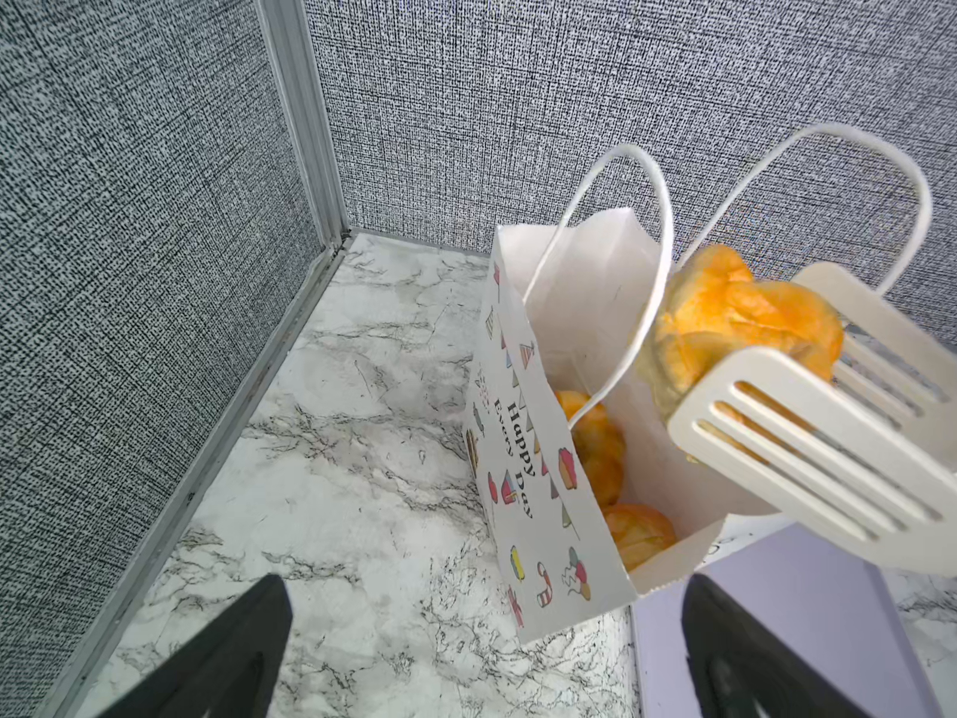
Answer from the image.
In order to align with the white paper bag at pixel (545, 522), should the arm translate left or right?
right
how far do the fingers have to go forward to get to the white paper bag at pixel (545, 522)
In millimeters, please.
107
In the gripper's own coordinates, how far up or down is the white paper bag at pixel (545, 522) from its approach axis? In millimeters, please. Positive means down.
90
